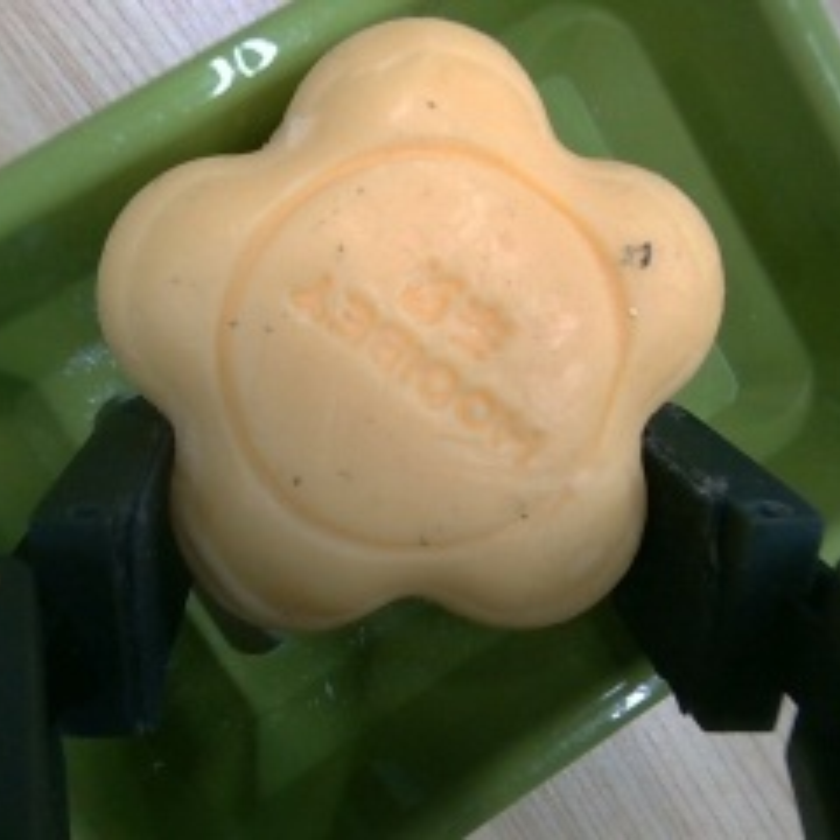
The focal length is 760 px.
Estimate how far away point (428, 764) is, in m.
0.090
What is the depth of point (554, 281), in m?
0.066
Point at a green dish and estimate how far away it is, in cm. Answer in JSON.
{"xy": [372, 733], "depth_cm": 10.3}
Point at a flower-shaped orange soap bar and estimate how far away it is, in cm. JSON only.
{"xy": [407, 292], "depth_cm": 6.4}
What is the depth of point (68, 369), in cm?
10.4
